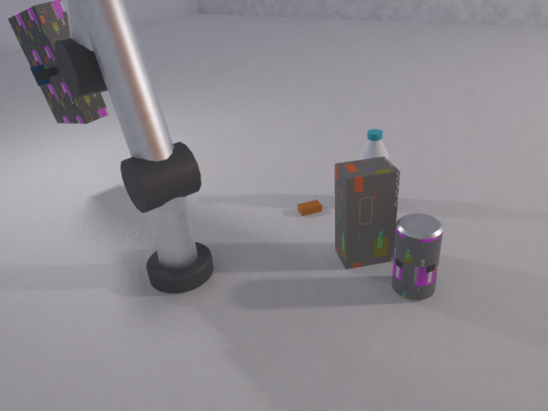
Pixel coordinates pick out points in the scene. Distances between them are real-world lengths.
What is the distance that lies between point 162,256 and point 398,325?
1.264 feet

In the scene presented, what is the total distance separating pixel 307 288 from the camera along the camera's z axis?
741 mm

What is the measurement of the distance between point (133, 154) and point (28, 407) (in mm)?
361

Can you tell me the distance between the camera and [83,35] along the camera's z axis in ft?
2.131

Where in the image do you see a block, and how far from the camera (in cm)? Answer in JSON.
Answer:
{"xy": [309, 207], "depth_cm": 93.4}

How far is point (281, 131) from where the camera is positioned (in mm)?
1377

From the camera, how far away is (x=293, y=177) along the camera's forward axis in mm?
1097

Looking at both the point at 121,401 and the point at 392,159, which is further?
the point at 392,159

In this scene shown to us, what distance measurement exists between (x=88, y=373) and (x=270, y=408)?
10.23 inches

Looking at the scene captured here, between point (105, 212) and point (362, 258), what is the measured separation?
0.583 metres

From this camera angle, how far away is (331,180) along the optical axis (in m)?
1.070

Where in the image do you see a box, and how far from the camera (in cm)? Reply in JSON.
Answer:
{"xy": [40, 50], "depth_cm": 90.2}

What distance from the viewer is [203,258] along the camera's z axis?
0.775 m

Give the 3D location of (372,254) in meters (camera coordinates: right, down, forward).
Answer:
(0.167, 0.083, 0.771)

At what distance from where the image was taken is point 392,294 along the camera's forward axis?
0.714 meters

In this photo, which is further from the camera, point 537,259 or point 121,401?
point 537,259

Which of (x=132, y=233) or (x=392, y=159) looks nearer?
(x=132, y=233)

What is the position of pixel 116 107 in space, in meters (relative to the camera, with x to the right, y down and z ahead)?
(-0.227, -0.141, 0.655)

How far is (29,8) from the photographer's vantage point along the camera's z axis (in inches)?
33.29

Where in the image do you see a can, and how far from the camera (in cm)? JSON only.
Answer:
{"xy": [416, 256], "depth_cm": 65.4}
